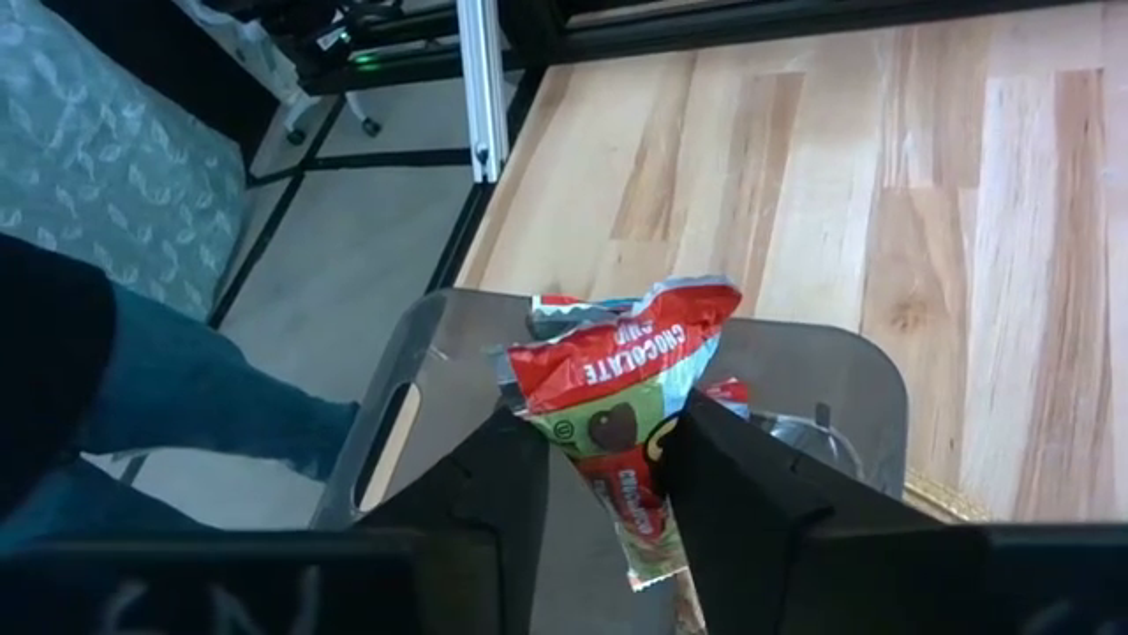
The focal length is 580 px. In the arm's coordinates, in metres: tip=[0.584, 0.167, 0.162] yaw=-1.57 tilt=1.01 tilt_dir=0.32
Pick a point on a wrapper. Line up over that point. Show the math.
Wrapper: pixel (607, 454)
Spot straight below the gripper: (615, 411)
Gap right in the image ≈ 0.003 m
Gap up in the image ≈ -0.012 m
Image right, in the arm's axes = (cos(yaw), sin(yaw)) = (cos(-1.57), sin(-1.57)) = (0.001, -1.000)
Image up, in the arm's axes = (-sin(yaw), cos(yaw)) = (1.000, 0.001)
Move = gap right × image right + gap up × image up = 0.003 × (0.001, -1.000) + (-0.012) × (1.000, 0.001) = (-0.012, -0.003) m
New position = tip + move = (0.584, 0.167) + (-0.012, -0.003) = (0.572, 0.164) m
Length of the move = √((-0.012)² + (-0.003)²) = 0.012 m
Lined up already (within 0.02 m)? 0.012 < 0.02, so yes
